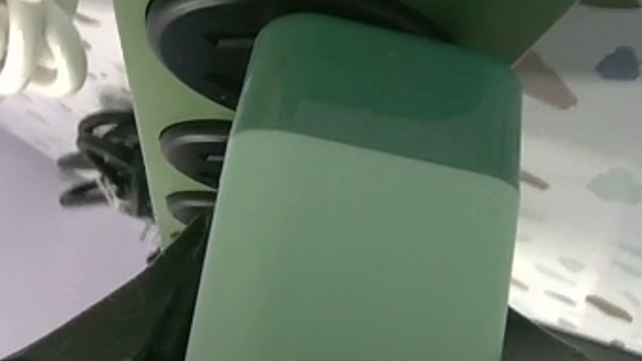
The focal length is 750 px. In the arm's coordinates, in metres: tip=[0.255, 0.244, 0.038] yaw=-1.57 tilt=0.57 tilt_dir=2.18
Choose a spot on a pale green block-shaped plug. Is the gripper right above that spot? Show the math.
Pale green block-shaped plug: pixel (323, 233)
Going straight down, the gripper lands at: (391, 60)
Gap right in the picture ≈ 0.012 m, ignoring height (the point only appears left of the landing spot because of the viewpoint)
Gap up in the picture ≈ 0.072 m, ignoring height (the point only appears below the landing spot because of the viewpoint)
Picture right, in the arm's axes = (cos(yaw), sin(yaw)) = (cos(-1.57), sin(-1.57)) = (0.001, -1.000)
Picture up, in the arm's axes = (-sin(yaw), cos(yaw)) = (1.000, 0.001)
Move = gap right · picture right + gap up · picture up = 0.012 · (0.001, -1.000) + 0.072 · (1.000, 0.001) = (0.072, -0.012) m
Target = tip + move = (0.255, 0.244) + (0.072, -0.012) = (0.327, 0.232) m
Distance to move = √(0.072² + (-0.012)²) = 0.073 m
Lined up (within 0.02 m)? 0.073 ≥ 0.02, so no
